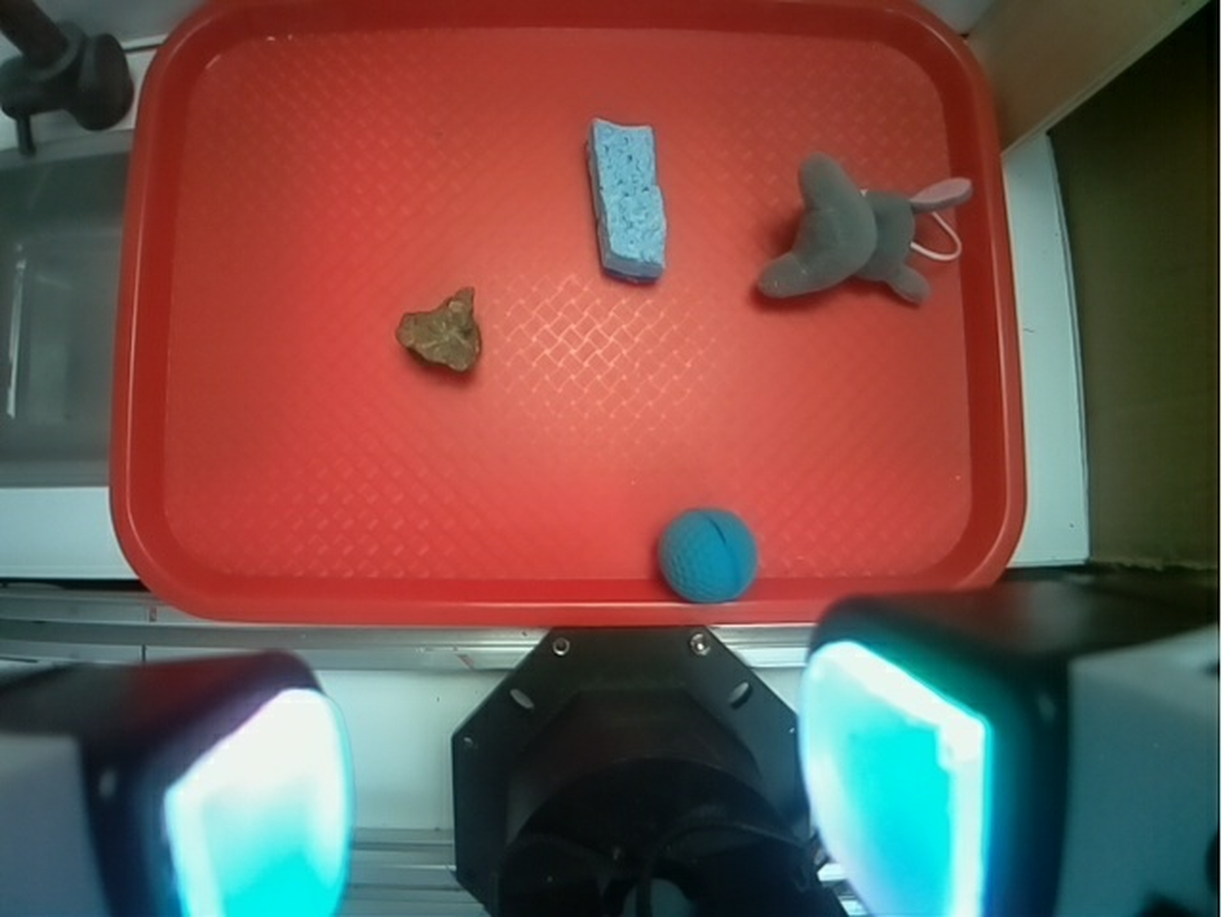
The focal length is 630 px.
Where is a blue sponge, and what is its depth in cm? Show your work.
Position in the image: (631, 211)
Endpoints: (618, 124), (638, 279)
Span in the image = √((638 − 618)² + (279 − 124)²) = 156 px
Actual span ≈ 7.0 cm
Depth = focal length × actual span ÷ span in the image = 630 × 7.0 ÷ 156 = 28.3 cm
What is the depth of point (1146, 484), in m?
0.267
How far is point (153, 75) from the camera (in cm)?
28.2
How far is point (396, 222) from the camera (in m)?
0.291
